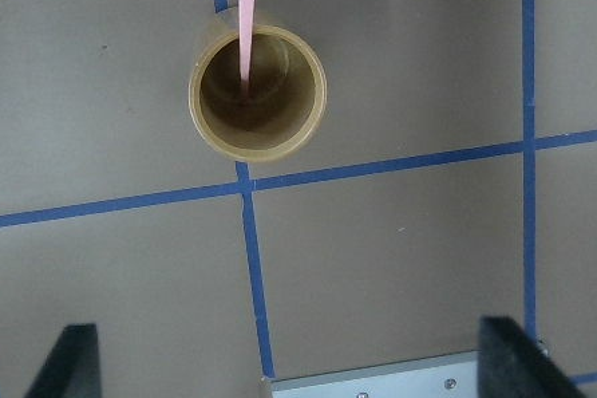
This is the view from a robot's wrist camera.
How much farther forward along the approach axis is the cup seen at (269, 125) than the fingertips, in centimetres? 26.6 centimetres
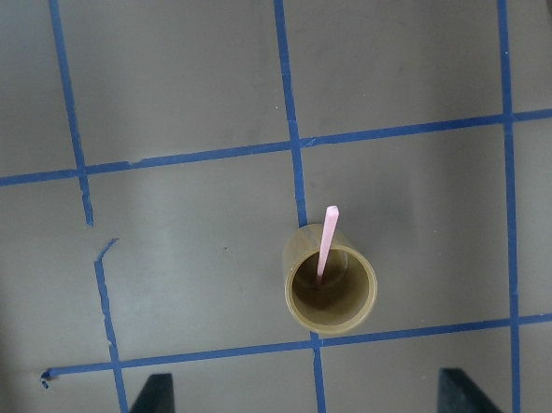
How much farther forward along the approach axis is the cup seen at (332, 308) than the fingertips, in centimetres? 27.2 centimetres
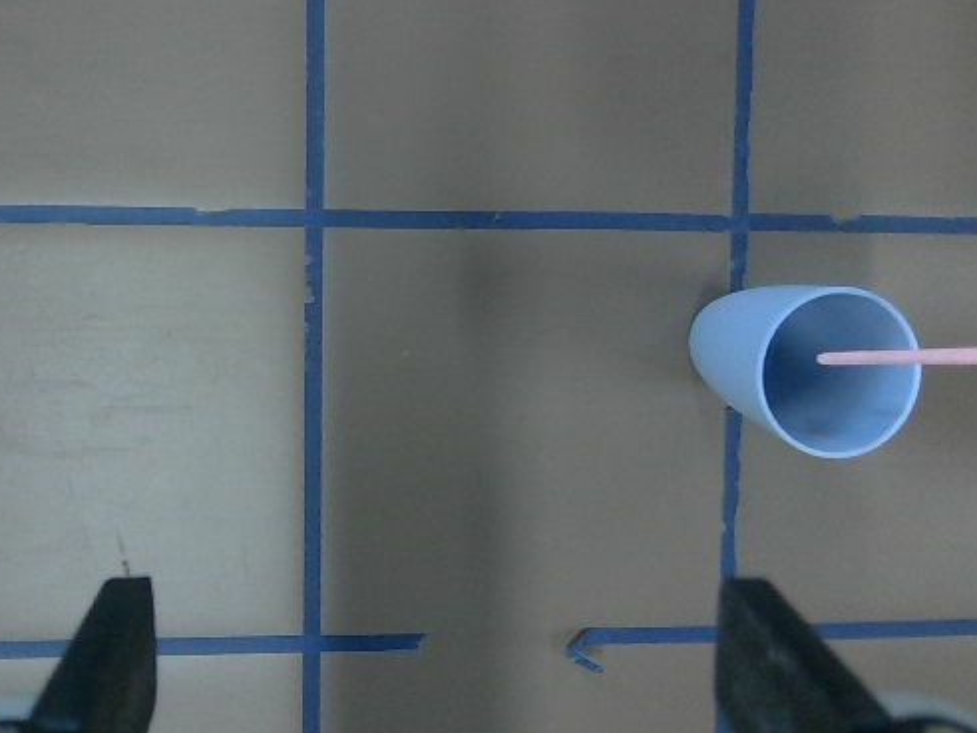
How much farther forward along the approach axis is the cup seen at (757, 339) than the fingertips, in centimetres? 27.7 centimetres
